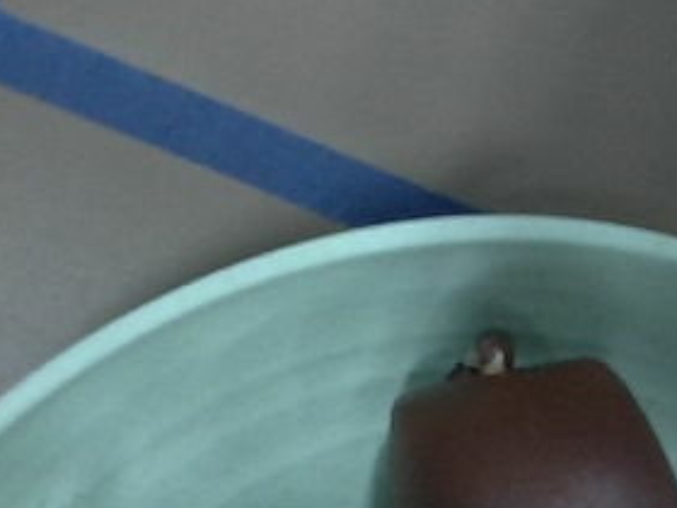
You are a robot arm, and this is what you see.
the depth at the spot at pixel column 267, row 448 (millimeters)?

The spot at pixel column 267, row 448 sits about 162 mm away.

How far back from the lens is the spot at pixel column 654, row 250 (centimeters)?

14.5 cm or so.

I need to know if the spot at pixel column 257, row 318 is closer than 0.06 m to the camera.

No.

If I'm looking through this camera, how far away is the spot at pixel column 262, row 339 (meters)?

The spot at pixel column 262, row 339 sits about 0.153 m away.

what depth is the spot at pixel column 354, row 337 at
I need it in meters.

Roughly 0.157 m.

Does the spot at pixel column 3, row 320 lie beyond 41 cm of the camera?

No.

